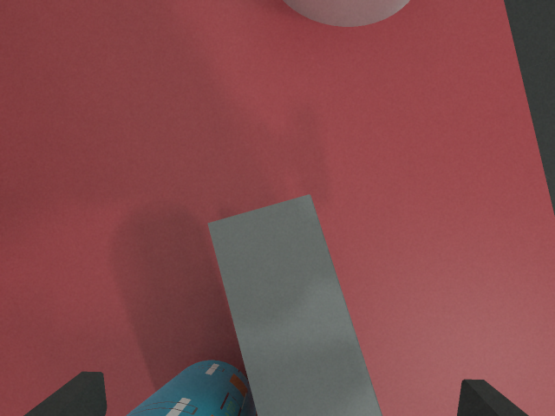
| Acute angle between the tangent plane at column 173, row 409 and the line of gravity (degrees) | 0 |
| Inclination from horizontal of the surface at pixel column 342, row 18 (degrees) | 79 |
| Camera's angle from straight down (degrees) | 13 |
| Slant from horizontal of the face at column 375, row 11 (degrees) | 80 |
